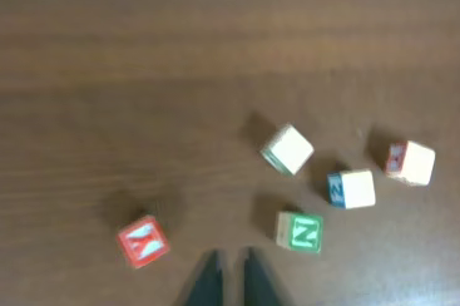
Q: From this photo, how wide is the red-marked cube near (142, 240), in cm? Format: JSON
A: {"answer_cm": 3.2}
